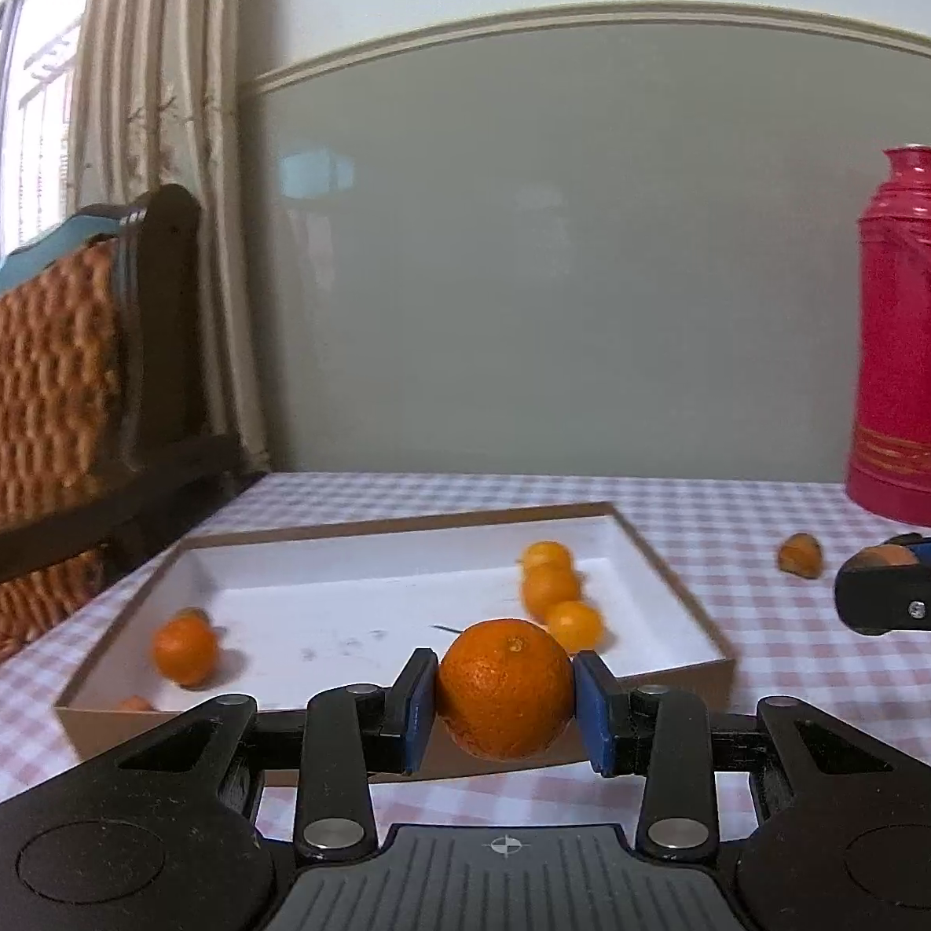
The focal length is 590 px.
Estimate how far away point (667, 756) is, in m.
0.08
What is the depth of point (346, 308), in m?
0.67
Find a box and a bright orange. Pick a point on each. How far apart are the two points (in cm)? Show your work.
Box: at (312, 609), depth ~ 38.2 cm
Bright orange: at (504, 679), depth ~ 13.1 cm
Gap in the image plane ~ 13.4 cm
Depth gap = 38.2 - 13.1 = 25.1 cm
Total distance = sqrt(gap in the image plane**2 + depth gap**2) = sqrt(13.4**2 + 25.1**2) = 28.5 cm
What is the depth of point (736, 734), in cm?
9.0
